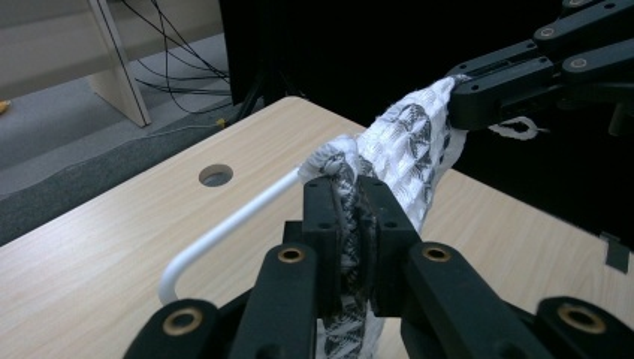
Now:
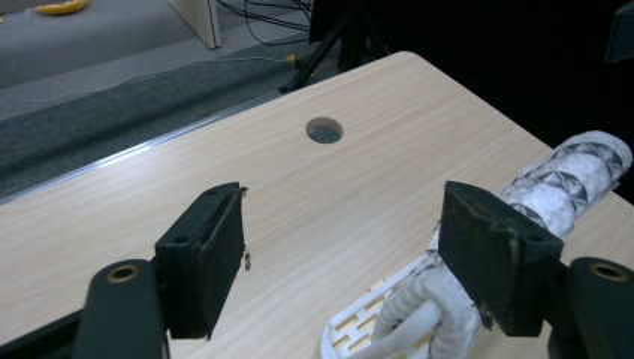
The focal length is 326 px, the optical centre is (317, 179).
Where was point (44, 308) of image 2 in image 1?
out of view
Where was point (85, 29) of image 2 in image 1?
[7, 131]
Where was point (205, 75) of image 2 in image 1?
[138, 152]
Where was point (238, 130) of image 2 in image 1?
[135, 191]
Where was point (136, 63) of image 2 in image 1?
[65, 154]
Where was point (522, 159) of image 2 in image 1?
hidden
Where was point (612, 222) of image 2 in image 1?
[465, 199]
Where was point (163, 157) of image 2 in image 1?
[61, 228]
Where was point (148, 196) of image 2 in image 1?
[44, 266]
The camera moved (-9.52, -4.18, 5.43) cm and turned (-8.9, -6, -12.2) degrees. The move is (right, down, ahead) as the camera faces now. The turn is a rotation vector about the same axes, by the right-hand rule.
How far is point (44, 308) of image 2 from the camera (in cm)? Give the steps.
In image 1: out of view, so can't triangulate
Estimated depth ≈ 27.0 cm
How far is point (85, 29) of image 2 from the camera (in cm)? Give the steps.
In image 1: (7, 131)
Lens distortion: small
Without the rotation = (7, 131) rotated by (8.9, 6, 12.2) degrees = (74, 25)
Parallax in x = 74 − 85 = -11 px
Pixels from centre = 74 − 317 = -243 px
Depth = (focal length × move right − pixels from centre × move ahead) / parallax = (326 × (-9.52) − (-243) × 5.43) / (-11) = (-3103.52 − (-1319.49)) / (-11) = -1784.03 / (-11) = 162.2 cm
